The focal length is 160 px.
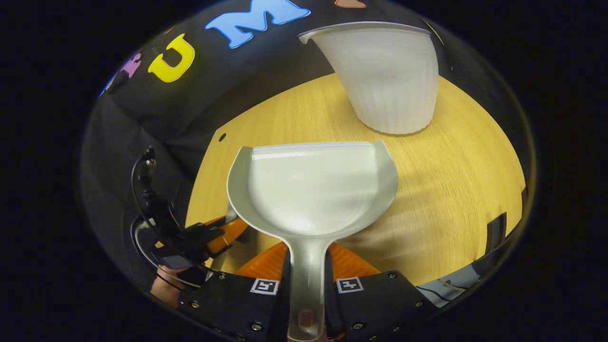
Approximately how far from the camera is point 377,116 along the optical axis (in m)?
0.21

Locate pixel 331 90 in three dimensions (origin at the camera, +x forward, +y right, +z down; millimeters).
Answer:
(404, 84, -301)

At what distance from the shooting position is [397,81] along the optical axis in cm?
13.2

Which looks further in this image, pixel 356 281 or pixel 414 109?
pixel 414 109

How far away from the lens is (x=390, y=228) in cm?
17.9

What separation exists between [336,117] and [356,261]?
338mm

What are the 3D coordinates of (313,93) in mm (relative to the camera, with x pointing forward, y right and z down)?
(434, 28, -300)

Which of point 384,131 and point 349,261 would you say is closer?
point 349,261

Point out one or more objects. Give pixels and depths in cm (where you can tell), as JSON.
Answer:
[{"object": "desktop", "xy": [456, 175]}, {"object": "white ribbed garbage bin", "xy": [392, 81], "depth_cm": 13.5}, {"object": "pale grey dustpan", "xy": [313, 190]}]

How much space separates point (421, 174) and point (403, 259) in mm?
148

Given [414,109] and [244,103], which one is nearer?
[414,109]

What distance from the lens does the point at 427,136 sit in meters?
0.21

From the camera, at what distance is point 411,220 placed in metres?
0.17

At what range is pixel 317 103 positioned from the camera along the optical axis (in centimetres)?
39.6

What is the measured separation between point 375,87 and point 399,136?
12.5 centimetres

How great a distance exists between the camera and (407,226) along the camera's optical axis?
0.17m

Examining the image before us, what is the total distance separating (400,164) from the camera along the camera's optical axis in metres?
0.21

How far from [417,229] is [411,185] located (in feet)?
0.25
